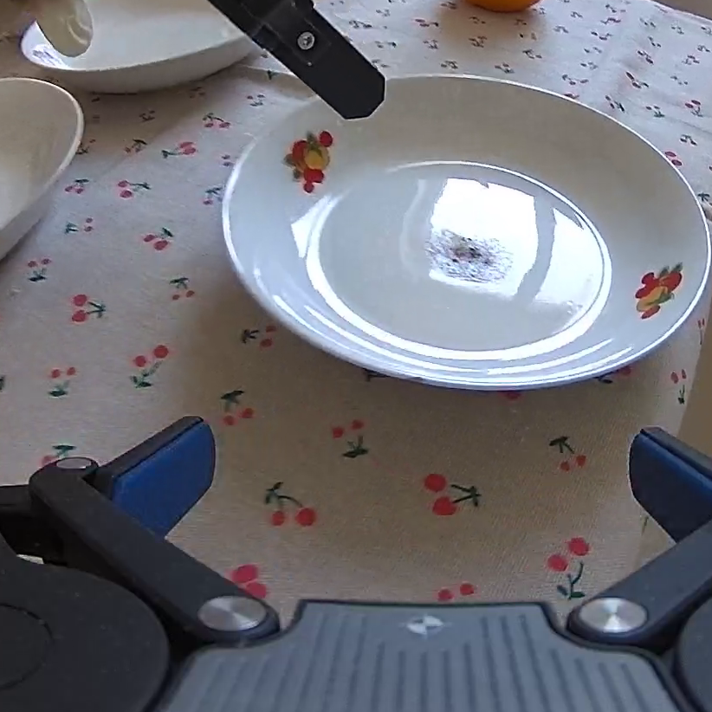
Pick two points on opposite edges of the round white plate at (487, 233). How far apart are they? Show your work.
Physical size: about 17.5 cm
Edge pixels: (226, 198), (709, 267)
Apparent size = sqrt((709 - 226)^2 + (267 - 198)^2) = 488 px
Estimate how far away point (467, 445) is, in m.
0.195
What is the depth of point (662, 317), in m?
0.203
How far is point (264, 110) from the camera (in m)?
0.334
